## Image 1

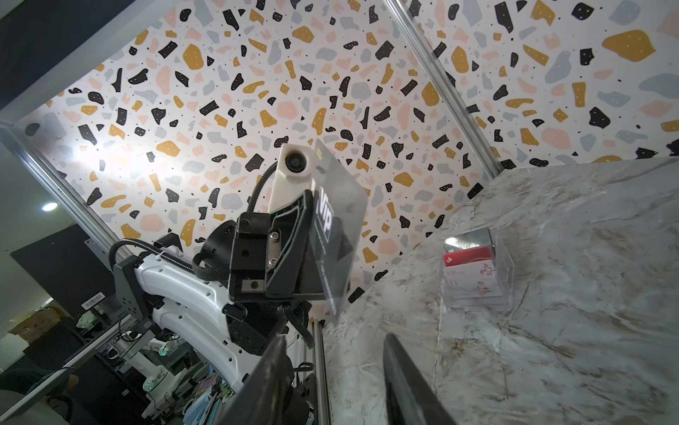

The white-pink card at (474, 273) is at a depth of 41 cm.
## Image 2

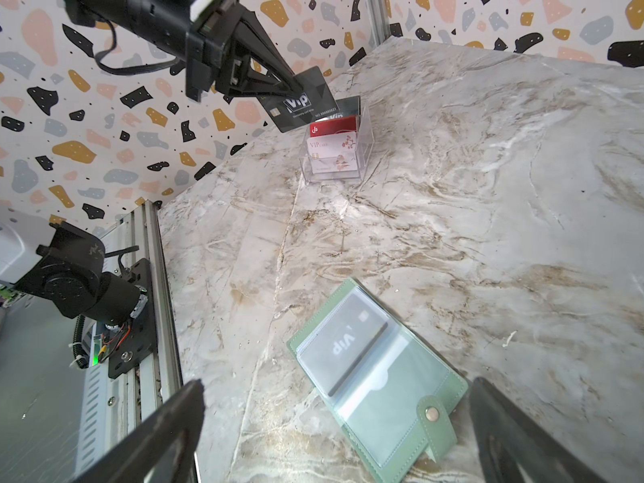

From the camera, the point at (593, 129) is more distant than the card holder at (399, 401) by 8 cm.
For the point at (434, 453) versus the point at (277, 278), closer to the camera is the point at (434, 453).
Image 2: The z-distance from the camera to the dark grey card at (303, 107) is 31 cm.
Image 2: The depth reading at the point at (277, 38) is 63 cm.
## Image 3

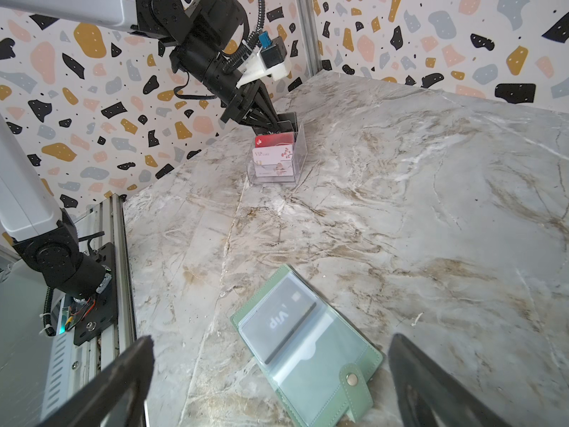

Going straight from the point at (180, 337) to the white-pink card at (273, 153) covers 33 cm.
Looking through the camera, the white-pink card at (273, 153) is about 46 cm away.
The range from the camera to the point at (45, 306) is 43 cm.
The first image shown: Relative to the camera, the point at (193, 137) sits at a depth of 70 cm.
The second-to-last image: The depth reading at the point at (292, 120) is 33 cm.
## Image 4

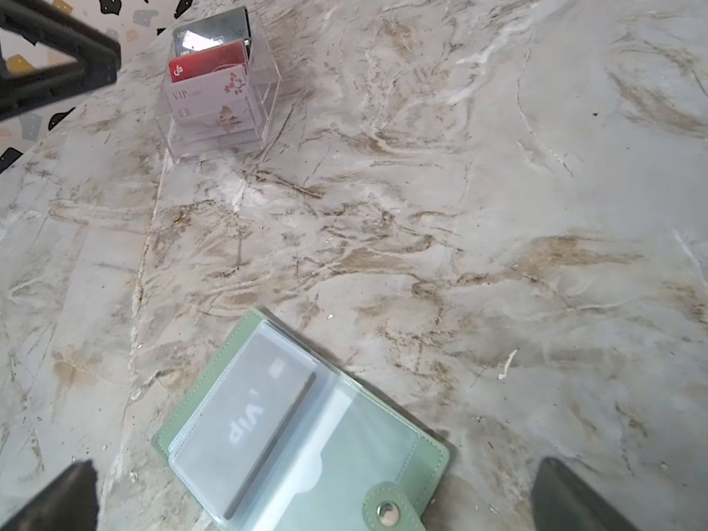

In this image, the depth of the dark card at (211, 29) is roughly 42 cm.
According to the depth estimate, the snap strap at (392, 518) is 21 cm from the camera.
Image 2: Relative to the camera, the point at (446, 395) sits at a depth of 22 cm.
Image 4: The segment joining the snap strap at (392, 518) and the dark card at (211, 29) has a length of 42 cm.
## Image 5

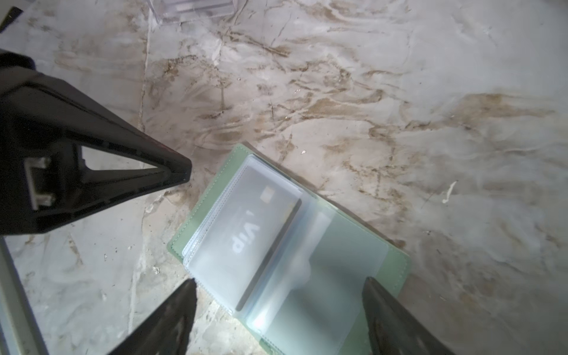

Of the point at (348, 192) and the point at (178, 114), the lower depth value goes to the point at (348, 192).
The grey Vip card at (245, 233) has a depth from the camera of 15 cm.
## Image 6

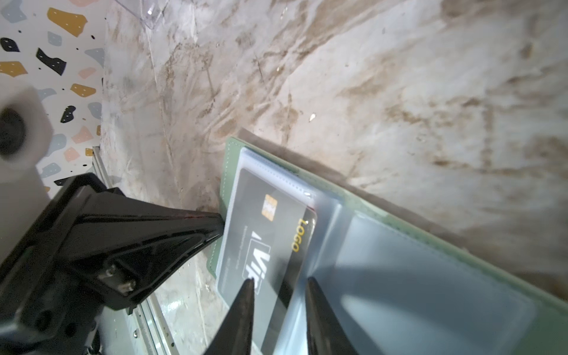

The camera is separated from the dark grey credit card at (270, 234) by 10 cm.
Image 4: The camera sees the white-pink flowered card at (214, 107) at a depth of 41 cm.
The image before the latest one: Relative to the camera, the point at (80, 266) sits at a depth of 18 cm.
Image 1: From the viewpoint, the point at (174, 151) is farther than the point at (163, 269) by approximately 34 cm.
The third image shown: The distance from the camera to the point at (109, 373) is 7 cm.
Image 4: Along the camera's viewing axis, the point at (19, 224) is 47 cm out.
